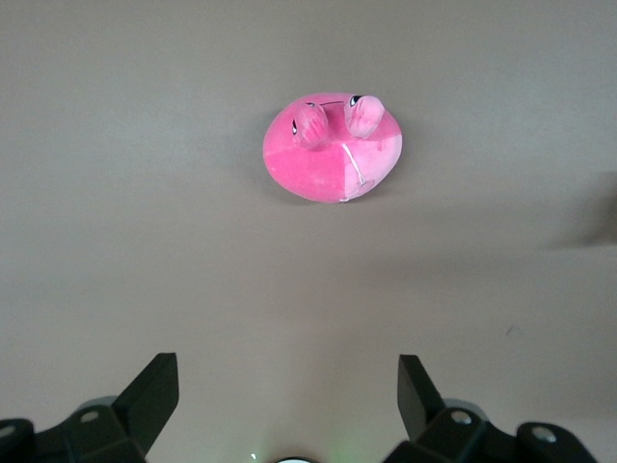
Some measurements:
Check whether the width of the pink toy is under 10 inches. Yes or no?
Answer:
yes
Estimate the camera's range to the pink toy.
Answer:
17.9 inches
